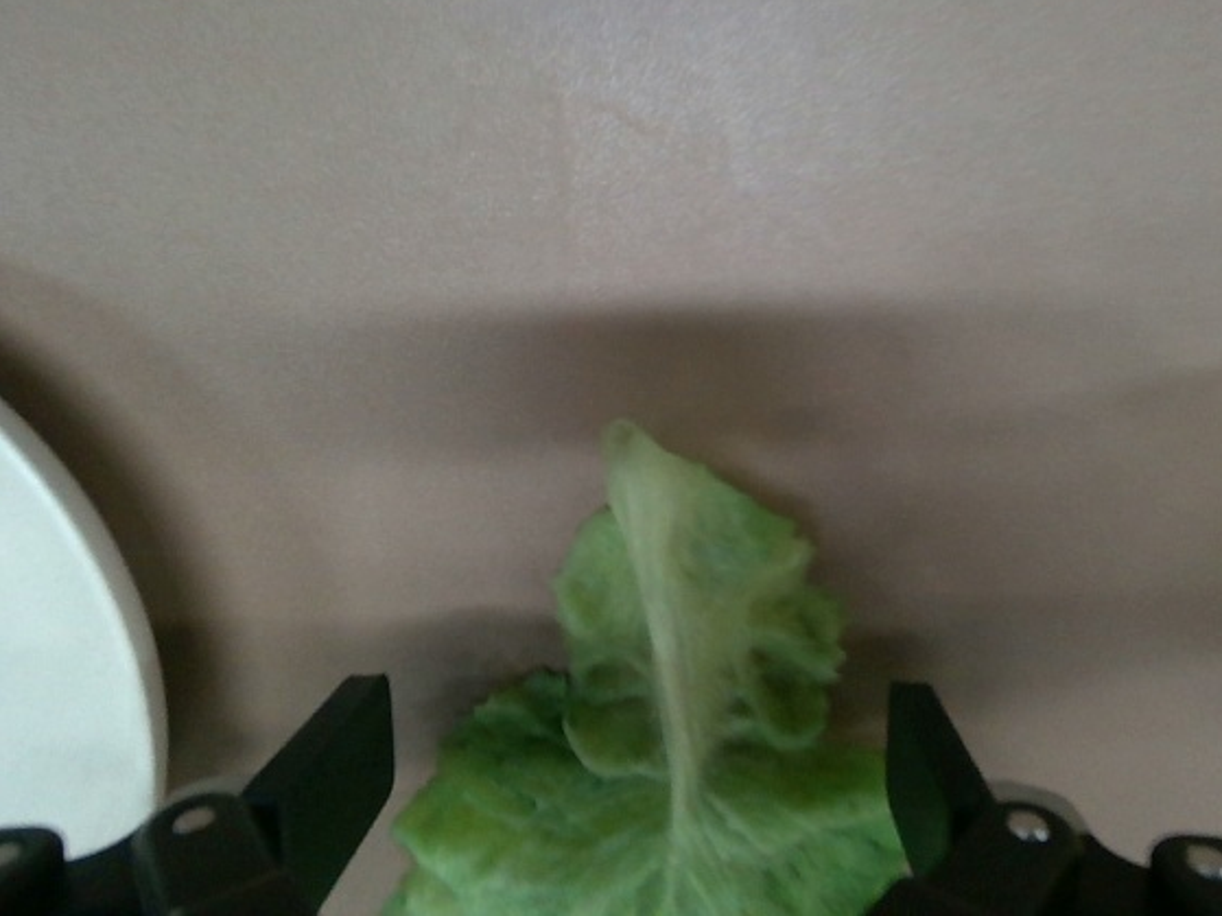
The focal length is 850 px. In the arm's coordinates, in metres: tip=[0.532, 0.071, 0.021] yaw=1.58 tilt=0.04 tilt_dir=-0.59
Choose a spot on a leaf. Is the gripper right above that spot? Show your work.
Leaf: pixel (680, 753)
Where the gripper would land: (650, 681)
Offset right in the picture ≈ 0.006 m
Offset up in the picture ≈ -0.015 m
Picture right, in the arm's axes = (cos(yaw), sin(yaw)) = (cos(1.58), sin(1.58)) = (-0.009, 1.000)
Picture up, in the arm's axes = (-sin(yaw), cos(yaw)) = (-1.000, -0.009)
Move = offset right × picture right + offset up × picture up = 0.006 × (-0.009, 1.000) + (-0.015) × (-1.000, -0.009) = (0.015, 0.006) m
New position = tip + move = (0.532, 0.071) + (0.015, 0.006) = (0.547, 0.077) m
Length of the move = √(0.015² + 0.006²) = 0.016 m
Lined up (within 0.02 m)? 0.016 < 0.02, so yes
